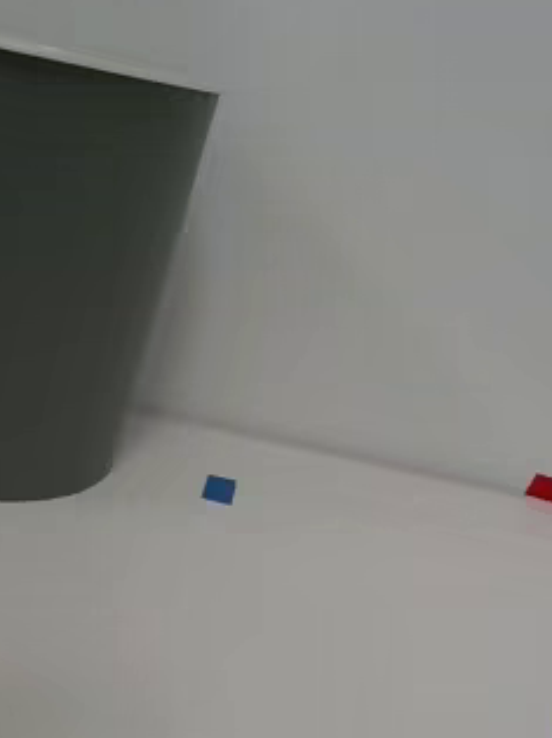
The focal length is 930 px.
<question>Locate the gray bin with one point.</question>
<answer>column 3, row 269</answer>
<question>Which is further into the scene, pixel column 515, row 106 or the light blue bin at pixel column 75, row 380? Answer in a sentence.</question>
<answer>I don't see any light blue bin in this image.</answer>
